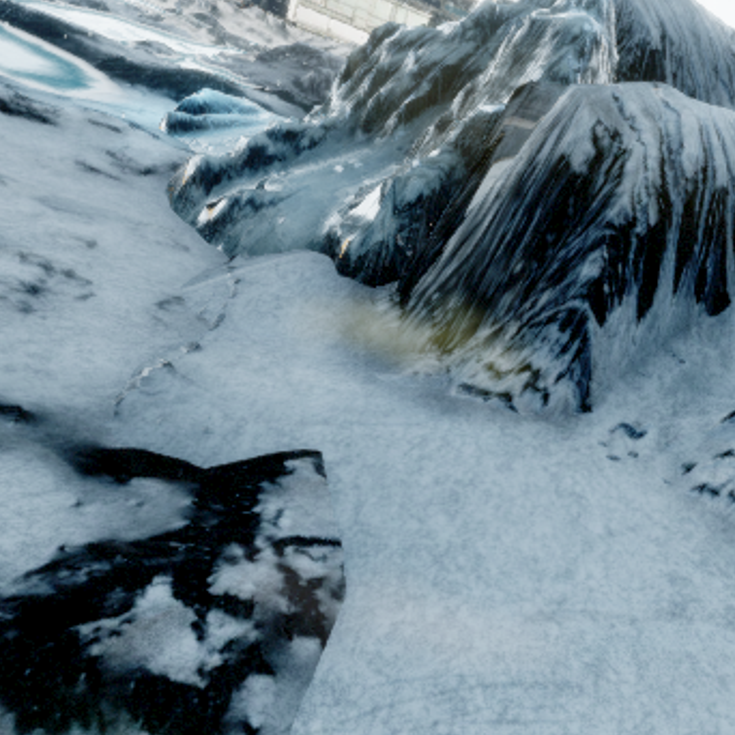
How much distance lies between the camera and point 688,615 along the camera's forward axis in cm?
347

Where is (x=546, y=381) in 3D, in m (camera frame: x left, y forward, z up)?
(-1.35, 5.10, -0.13)

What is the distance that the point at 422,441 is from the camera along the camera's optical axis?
483 centimetres

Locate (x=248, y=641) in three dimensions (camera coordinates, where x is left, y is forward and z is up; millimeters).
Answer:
(580, 3248, -1348)

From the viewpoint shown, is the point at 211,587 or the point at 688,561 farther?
the point at 688,561

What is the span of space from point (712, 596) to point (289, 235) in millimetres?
6693

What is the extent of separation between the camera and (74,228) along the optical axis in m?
8.36

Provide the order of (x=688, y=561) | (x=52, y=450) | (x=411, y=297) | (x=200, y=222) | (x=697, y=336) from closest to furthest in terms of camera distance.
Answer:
(x=688, y=561)
(x=52, y=450)
(x=697, y=336)
(x=411, y=297)
(x=200, y=222)

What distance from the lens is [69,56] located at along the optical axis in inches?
709

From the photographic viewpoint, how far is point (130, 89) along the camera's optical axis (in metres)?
16.8

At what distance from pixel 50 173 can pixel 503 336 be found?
732cm

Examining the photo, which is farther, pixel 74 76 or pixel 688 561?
pixel 74 76

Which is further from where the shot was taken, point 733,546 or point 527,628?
point 733,546

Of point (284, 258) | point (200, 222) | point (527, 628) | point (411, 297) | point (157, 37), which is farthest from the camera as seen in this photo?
point (157, 37)

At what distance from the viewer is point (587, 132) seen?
563 cm

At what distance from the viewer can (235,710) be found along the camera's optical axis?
9.76 feet

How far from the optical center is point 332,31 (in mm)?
39900

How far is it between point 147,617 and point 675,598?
2792 millimetres

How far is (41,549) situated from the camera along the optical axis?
3.58 metres

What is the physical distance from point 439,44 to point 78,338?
23.2 feet

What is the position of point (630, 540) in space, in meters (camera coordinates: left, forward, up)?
(-1.61, 4.00, -1.06)

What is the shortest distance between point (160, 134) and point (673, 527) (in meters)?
11.9

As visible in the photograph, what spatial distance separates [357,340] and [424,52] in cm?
544
